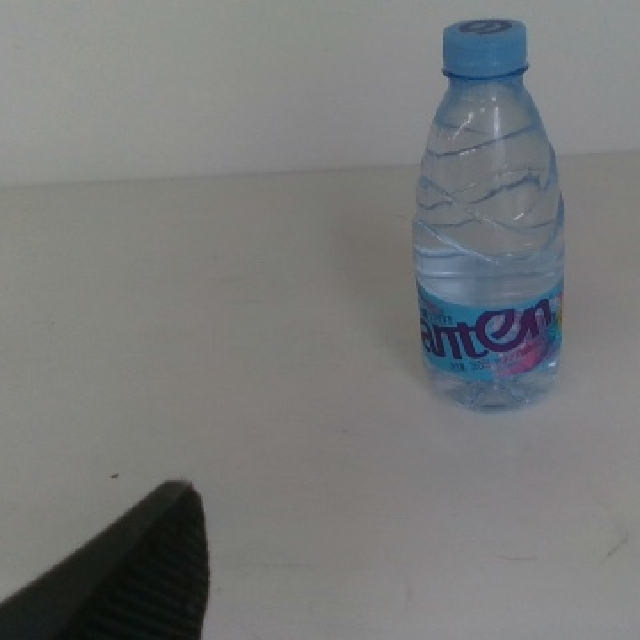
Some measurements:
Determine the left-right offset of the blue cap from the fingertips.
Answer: Right 1 inch.
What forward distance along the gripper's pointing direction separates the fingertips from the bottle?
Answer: Roughly 8 inches.
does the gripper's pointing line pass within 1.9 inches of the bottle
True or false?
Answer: True.
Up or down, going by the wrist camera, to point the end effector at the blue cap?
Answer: Up.
